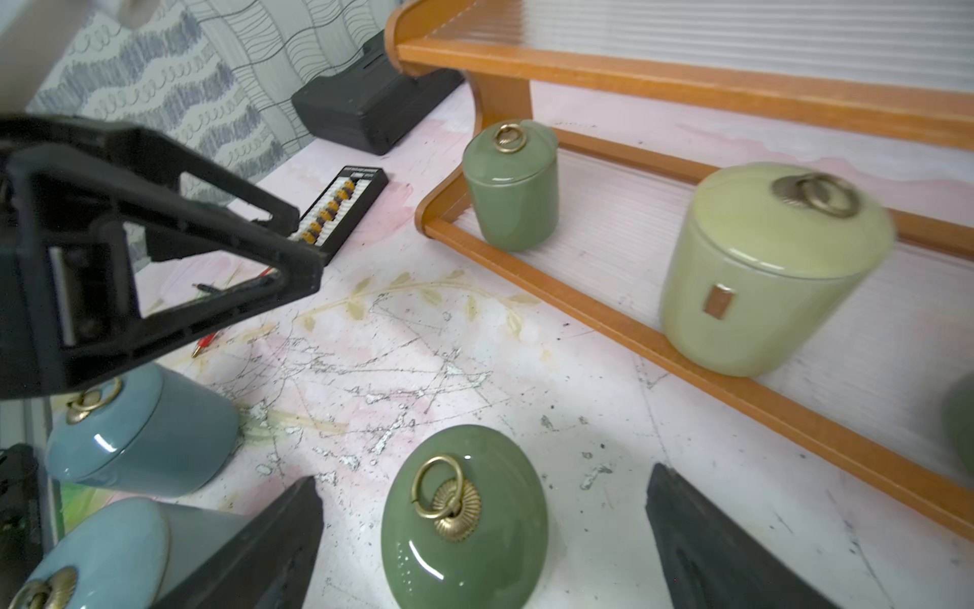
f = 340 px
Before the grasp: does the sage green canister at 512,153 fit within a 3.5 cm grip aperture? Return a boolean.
false
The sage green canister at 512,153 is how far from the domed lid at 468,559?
about 22.3 cm
